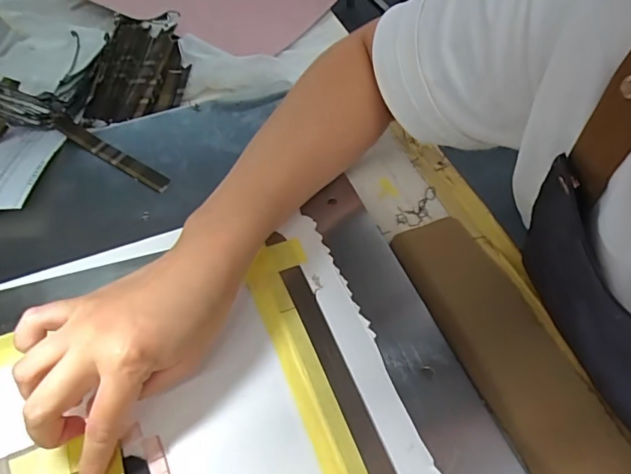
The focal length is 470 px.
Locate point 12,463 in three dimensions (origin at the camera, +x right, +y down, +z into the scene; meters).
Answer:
(-0.180, 0.135, 0.280)

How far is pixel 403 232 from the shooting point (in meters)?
0.406

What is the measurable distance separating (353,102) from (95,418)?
0.889 ft

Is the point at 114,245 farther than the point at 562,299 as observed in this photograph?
Yes

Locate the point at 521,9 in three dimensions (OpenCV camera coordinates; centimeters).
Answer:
(12.2, -13.4, 27.7)

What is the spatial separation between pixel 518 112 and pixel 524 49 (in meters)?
0.045

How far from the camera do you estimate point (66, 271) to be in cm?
35.9

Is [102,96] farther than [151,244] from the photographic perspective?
Yes

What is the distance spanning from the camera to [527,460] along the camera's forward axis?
30.5 cm

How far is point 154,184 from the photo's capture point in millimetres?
407

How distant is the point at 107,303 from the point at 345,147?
210mm

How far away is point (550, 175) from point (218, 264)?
215 millimetres

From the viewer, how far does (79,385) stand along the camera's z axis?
0.833 feet

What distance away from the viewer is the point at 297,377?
0.314 metres

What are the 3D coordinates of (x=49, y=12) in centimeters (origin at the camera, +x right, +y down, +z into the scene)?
(-31.7, -26.7, 55.8)

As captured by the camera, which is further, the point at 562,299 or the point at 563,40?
the point at 562,299

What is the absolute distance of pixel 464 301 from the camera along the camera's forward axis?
1.223 ft

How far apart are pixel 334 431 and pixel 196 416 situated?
87mm

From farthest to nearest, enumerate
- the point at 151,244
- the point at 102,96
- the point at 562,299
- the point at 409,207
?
the point at 102,96 > the point at 409,207 > the point at 151,244 > the point at 562,299

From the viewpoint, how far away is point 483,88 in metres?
0.311

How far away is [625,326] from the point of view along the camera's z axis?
0.776 feet

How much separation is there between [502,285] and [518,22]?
197 mm

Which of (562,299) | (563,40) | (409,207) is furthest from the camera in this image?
(409,207)
